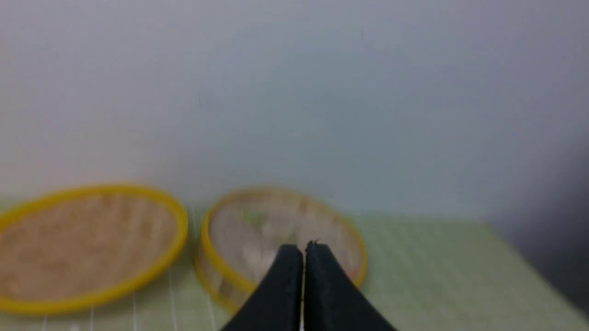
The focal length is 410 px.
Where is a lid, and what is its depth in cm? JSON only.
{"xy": [88, 248], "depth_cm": 53.7}
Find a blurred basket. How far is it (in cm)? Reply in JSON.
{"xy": [216, 257], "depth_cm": 54.2}
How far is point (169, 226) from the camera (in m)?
0.549
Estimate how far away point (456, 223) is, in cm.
89.7
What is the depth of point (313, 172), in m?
0.775
